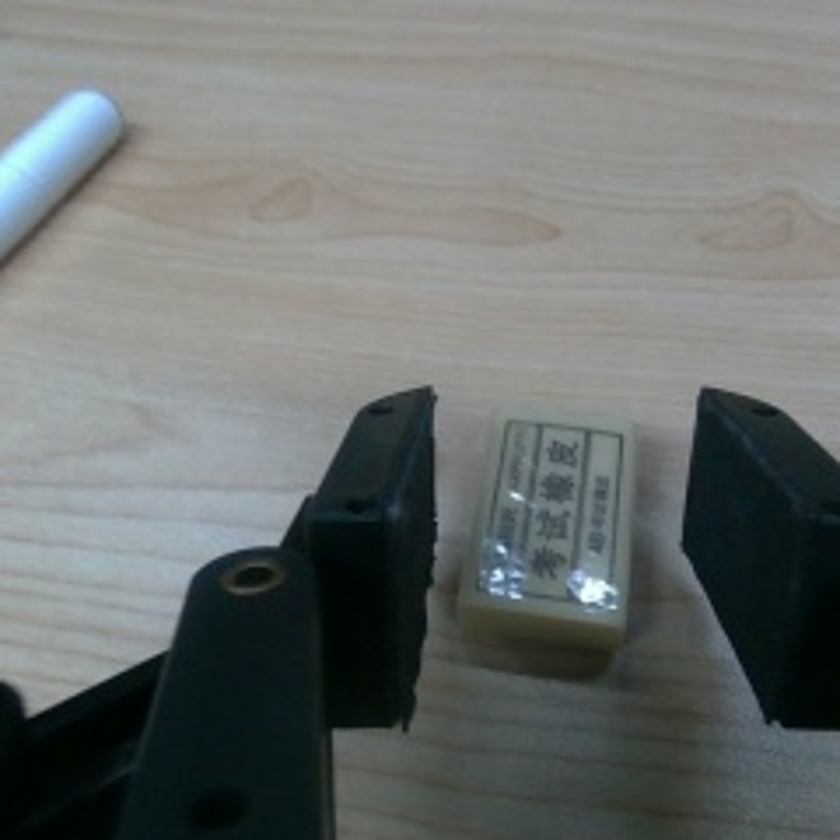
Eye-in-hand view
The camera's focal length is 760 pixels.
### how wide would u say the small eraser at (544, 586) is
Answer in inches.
Maybe 0.8 in.

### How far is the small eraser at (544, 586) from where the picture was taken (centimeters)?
I'd say 10.0 cm.

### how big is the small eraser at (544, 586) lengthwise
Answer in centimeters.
That's around 3.3 cm.

